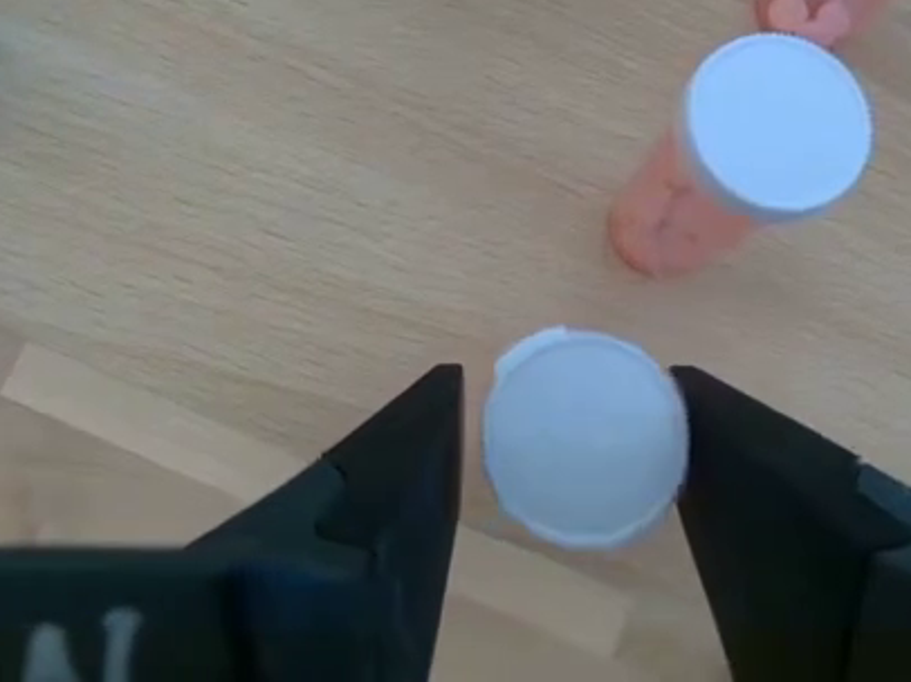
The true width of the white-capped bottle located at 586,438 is 2.6 cm.
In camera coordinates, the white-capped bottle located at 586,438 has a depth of 9.4 cm.
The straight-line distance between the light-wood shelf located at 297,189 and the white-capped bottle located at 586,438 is 9.2 cm.
